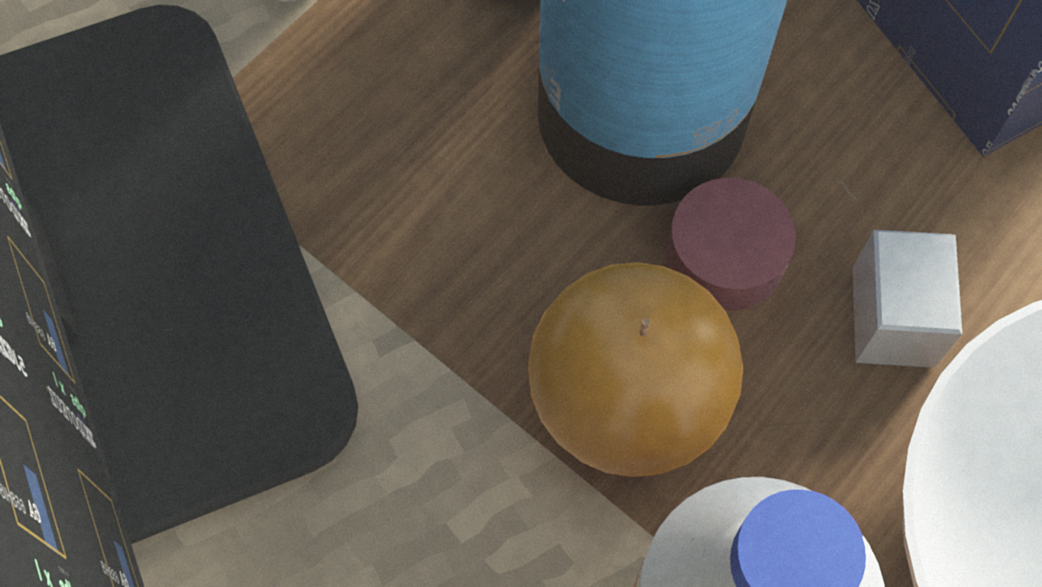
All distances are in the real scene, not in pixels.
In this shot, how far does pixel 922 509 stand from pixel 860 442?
0.158 ft

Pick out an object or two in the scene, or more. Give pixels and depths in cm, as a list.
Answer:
- cap [732,240]: 52.3 cm

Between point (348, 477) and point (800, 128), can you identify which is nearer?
point (348, 477)

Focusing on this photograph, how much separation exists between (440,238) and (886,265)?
0.571ft

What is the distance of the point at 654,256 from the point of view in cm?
54.4

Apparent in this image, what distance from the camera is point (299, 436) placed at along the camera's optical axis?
504mm

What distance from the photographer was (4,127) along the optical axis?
1.822ft

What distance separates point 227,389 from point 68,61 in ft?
0.542

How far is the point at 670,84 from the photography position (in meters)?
0.469

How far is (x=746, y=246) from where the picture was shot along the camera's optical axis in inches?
20.57

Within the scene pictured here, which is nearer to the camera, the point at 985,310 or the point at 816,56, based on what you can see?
the point at 985,310

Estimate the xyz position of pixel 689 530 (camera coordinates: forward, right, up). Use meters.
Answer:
(0.361, 0.045, -0.063)

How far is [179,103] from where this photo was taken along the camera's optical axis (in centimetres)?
56.0

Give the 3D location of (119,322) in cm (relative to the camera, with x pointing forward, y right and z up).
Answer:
(52.2, -15.4, -1.1)

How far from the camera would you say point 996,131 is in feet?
1.787

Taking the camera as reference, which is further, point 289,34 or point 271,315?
point 289,34

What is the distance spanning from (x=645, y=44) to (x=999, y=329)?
0.156m

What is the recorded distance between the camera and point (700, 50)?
451mm
